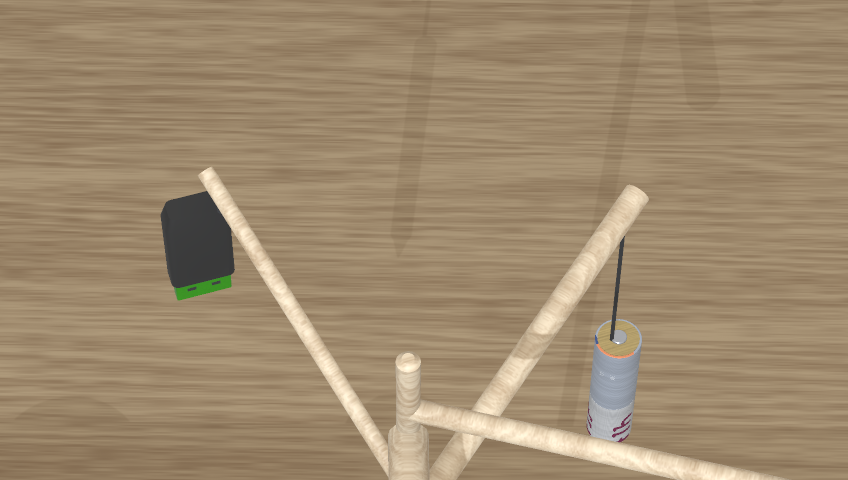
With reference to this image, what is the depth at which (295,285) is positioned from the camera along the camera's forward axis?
7.328 feet

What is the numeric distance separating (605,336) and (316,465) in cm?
107.8

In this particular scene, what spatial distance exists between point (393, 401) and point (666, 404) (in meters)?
0.21

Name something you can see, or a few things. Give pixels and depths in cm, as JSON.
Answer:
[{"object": "battery", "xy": [614, 381], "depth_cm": 108.6}]

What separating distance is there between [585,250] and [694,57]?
1393mm

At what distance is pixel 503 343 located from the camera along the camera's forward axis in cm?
220.2

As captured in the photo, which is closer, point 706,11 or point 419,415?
point 419,415

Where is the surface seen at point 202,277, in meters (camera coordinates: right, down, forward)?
(-0.079, 0.013, 0.994)

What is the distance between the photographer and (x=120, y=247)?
2254 millimetres

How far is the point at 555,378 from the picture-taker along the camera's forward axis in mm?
2183

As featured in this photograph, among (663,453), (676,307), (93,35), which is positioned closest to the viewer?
(663,453)

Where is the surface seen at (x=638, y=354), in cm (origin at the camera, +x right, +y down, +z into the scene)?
(8.3, 4.4, 107.8)

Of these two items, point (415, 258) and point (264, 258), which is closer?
point (264, 258)

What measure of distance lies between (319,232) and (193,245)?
1.29 metres

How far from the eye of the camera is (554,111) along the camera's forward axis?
2337 millimetres

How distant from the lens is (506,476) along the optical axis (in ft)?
6.99

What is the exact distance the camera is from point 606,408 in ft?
3.62

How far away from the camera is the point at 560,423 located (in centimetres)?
215.9
